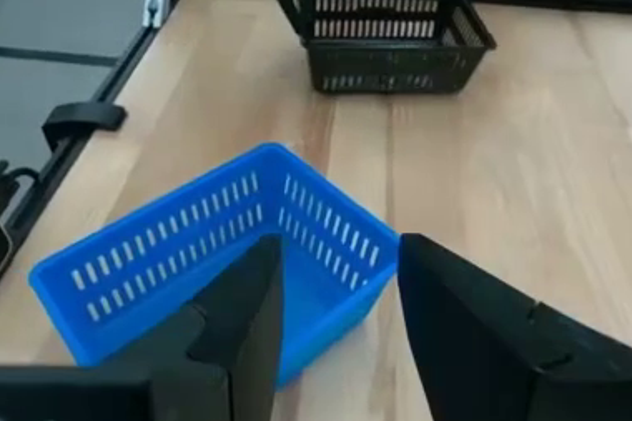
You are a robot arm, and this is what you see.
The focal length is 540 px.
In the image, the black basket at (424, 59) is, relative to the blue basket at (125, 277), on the right.
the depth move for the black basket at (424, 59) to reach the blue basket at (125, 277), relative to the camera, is closer
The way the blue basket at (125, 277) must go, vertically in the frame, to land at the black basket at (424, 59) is up.
